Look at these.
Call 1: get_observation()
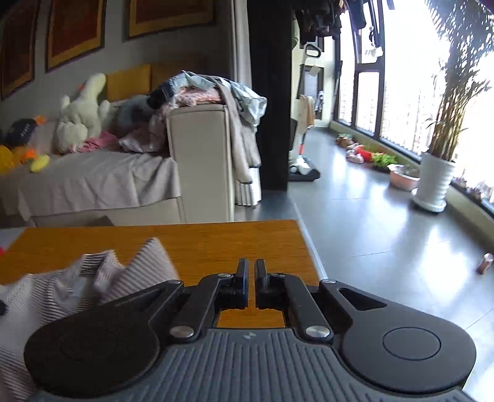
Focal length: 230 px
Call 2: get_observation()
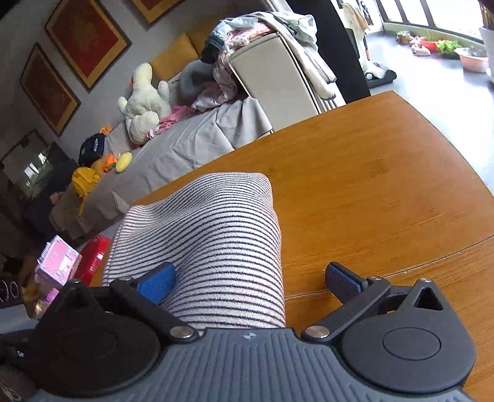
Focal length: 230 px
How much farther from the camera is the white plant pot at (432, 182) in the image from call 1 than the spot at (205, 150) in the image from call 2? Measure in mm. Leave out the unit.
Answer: 206
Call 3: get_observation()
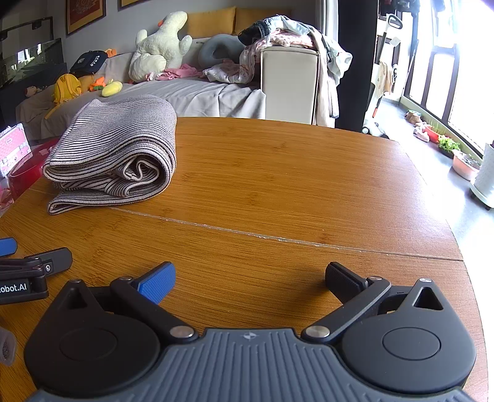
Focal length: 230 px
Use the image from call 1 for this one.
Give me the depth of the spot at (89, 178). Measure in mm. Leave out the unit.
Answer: 858
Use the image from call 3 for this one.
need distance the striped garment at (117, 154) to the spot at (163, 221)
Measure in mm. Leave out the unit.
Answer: 76
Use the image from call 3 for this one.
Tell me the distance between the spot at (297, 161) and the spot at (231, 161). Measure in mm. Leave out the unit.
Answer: 77
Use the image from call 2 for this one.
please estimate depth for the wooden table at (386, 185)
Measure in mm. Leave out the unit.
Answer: 169
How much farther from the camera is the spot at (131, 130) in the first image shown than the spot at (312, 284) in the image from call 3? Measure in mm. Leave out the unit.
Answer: 1065
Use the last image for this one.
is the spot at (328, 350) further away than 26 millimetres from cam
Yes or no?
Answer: Yes.
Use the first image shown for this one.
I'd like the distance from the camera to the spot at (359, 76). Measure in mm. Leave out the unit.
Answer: 2595
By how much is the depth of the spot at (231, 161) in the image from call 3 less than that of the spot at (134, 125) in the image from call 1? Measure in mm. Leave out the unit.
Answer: 946
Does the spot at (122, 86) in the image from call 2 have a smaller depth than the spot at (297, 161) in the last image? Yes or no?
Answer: No.
